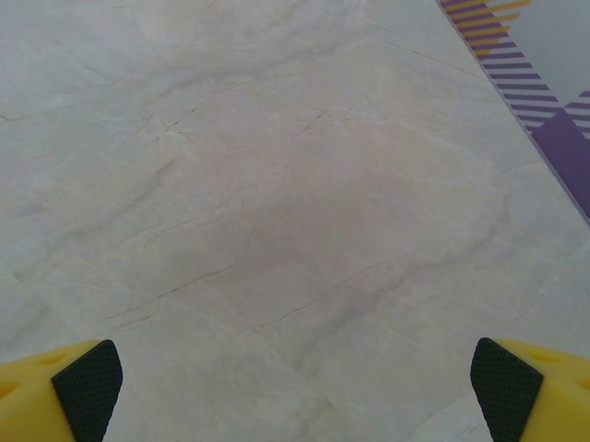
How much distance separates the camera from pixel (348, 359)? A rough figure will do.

around 18 cm

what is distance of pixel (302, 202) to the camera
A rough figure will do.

around 21 cm

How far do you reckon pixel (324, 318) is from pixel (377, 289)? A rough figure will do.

around 3 cm

